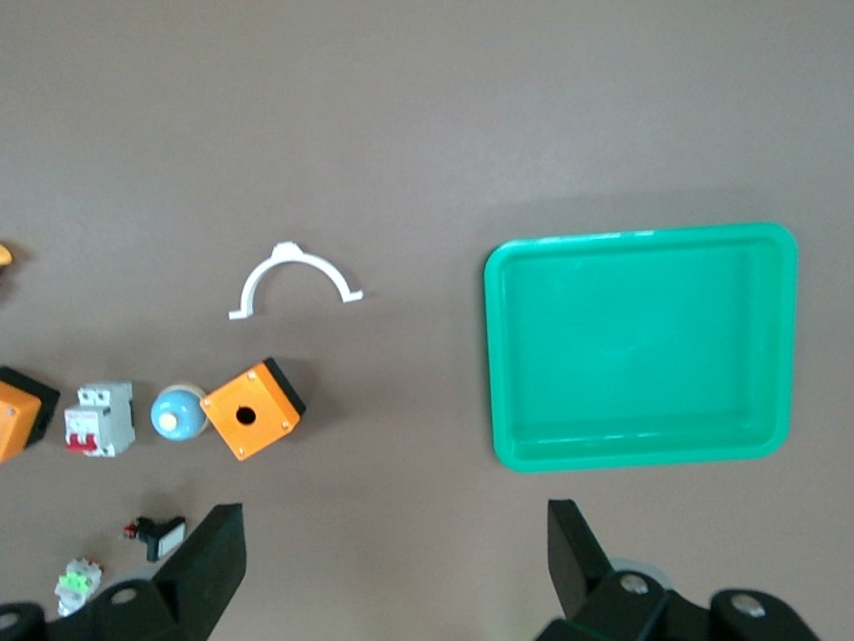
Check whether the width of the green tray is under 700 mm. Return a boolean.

true

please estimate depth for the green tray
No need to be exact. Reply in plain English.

Approximately 587 mm.

